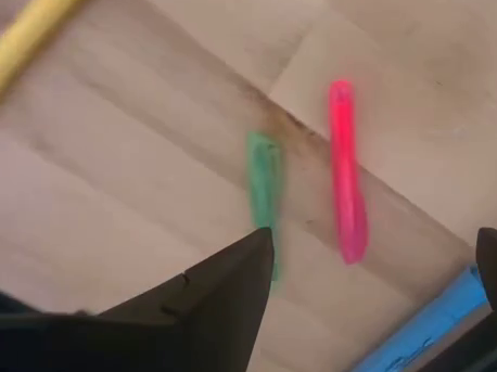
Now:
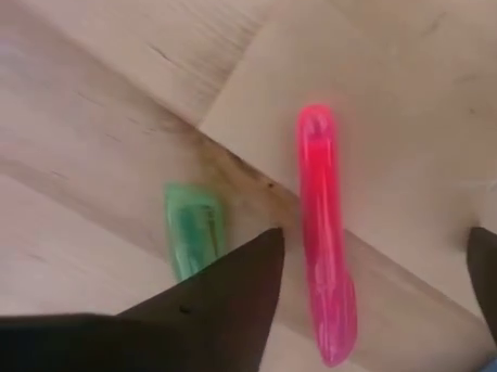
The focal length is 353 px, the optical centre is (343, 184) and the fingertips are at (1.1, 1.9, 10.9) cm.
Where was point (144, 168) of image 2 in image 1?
[233, 123]
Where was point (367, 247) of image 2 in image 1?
[376, 179]
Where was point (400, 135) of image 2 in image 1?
[395, 99]
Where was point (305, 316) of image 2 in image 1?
[332, 228]
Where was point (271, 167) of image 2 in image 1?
[313, 122]
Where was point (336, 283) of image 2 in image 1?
[354, 198]
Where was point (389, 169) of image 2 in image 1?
[388, 123]
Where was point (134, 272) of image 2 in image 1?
[222, 200]
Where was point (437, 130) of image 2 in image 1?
[418, 96]
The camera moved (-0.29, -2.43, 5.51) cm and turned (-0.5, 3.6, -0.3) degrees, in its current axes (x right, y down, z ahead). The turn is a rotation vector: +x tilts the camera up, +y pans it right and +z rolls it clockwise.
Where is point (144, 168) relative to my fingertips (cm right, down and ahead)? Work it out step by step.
Same point in image 1: (233, 123)
Lens distortion: small
With the camera's turn undone = (233, 123) rotated by (0.5, -3.6, 0.3) degrees = (208, 118)
Shift in x = 208 - 144 = 64 px
Pixels from centre = 208 - 343 = -135 px
Depth = (focal length * move right - pixels from centre * move ahead) / shift = (353 * (-0.29) - (-135) * 5.51) / 64 = (-102.37 - (-743.85)) / 64 = 641.48 / 64 = 10.0 cm
Right of the camera = (x - centre x) * depth / focal length = (144 - 343) * 10.0 / 353 = -5.6 cm
Down from the camera = (y - centre y) * depth / focal length = (168 - 184) * 10.0 / 353 = -0.5 cm
From the fingertips = (right, down, depth) - fingertips = (-5.6, -0.5, 10.0) - (1.1, 1.9, 10.9) = (-6.7, -2.4, -0.9) cm
Between the fingers? no
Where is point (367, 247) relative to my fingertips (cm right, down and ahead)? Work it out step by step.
Same point in image 1: (376, 179)
Lens distortion: small
With the camera's turn undone = (376, 179) rotated by (0.5, -3.6, 0.3) degrees = (354, 176)
Shift in y = 176 - 247 = -71 px
Pixels from centre = 176 - 184 = -8 px
Depth = (focal length * move down - pixels from centre * move ahead) / shift = (353 * (-2.43) - (-8) * 5.51) / (-71) = (-857.79 - (-44.08)) / (-71) = -813.71 / (-71) = 11.5 cm
Right of the camera = (x - centre x) * depth / focal length = (367 - 343) * 11.5 / 353 = 0.8 cm
Down from the camera = (y - centre y) * depth / focal length = (247 - 184) * 11.5 / 353 = 2.1 cm
From the fingertips = (right, down, depth) - fingertips = (0.8, 2.1, 11.5) - (1.1, 1.9, 10.9) = (-0.3, 0.2, 0.6) cm
Between the fingers? yes
